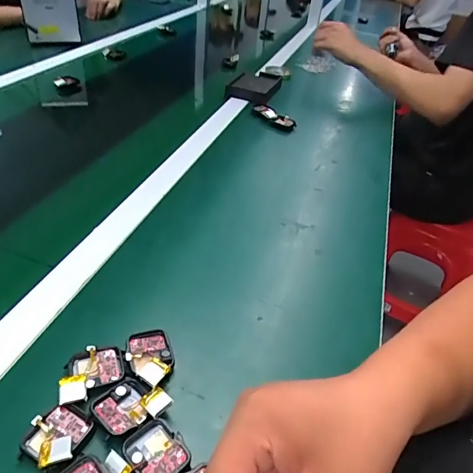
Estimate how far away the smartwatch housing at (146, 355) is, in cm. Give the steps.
Endpoints: (152, 330), (152, 387)
Actual size ~ 4.9 cm
Apparent size = 387 - 330 = 57 px
Focal length ~ 410 px
Depth = focal length * actual size / apparent size = 410 * 4.9 / 57 = 35.2 cm
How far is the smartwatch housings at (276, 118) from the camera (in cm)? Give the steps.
Endpoints: (252, 106), (295, 127)
Actual size ~ 9.3 cm
Apparent size = sqrt((295 - 252)**2 + (127 - 106)**2) = 48 px
Depth = focal length * actual size / apparent size = 410 * 9.3 / 48 = 79.4 cm
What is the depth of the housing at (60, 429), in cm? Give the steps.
Endpoints: (79, 408), (37, 466)
Actual size ~ 5.1 cm
Apparent size = sqrt((79 - 37)**2 + (466 - 408)**2) = 72 px
Depth = focal length * actual size / apparent size = 410 * 5.1 / 72 = 29.0 cm
